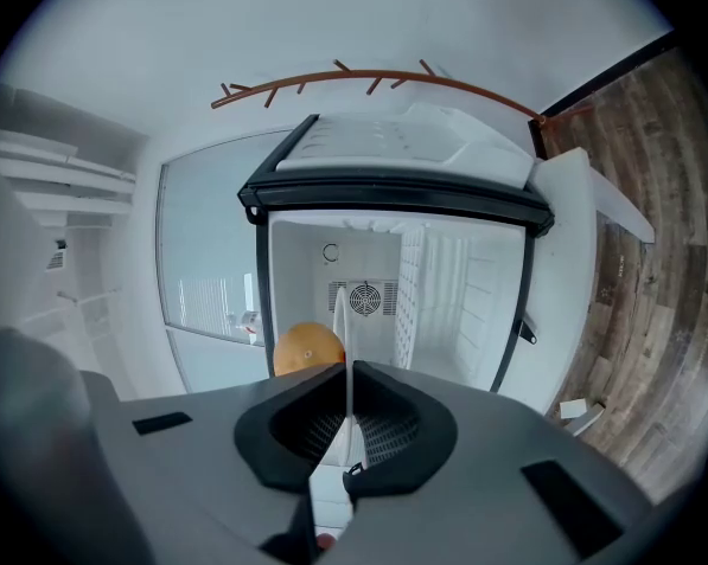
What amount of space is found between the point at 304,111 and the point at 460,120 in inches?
27.99

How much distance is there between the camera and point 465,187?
0.18 meters

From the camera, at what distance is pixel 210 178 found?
68.7 cm

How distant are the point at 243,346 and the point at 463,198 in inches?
42.12

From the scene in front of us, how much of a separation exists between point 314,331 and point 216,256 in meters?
0.93

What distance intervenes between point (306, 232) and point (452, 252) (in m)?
0.37

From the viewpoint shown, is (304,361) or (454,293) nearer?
(304,361)

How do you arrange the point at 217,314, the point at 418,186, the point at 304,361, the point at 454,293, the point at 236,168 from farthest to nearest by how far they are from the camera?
the point at 217,314
the point at 236,168
the point at 454,293
the point at 418,186
the point at 304,361

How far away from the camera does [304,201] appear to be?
0.20 meters

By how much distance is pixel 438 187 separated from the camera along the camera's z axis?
18.0cm

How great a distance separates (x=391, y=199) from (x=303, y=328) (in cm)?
16.9

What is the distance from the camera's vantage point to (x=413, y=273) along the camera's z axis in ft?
1.05

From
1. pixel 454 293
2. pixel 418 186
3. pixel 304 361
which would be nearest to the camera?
pixel 304 361

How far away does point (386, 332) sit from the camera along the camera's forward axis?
486mm

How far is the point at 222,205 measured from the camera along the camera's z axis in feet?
2.34

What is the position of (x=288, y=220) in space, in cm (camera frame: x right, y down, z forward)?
(-10.0, -9.4, 25.7)

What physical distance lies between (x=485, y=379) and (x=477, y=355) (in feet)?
0.18

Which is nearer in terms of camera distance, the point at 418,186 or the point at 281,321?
the point at 418,186

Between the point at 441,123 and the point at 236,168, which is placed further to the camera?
the point at 236,168

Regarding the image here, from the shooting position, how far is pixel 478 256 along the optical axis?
345 mm

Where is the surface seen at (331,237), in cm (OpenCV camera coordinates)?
(-5.7, -11.3, 43.9)

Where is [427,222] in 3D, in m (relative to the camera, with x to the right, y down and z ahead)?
(0.107, -0.087, 0.240)

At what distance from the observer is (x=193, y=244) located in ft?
2.47
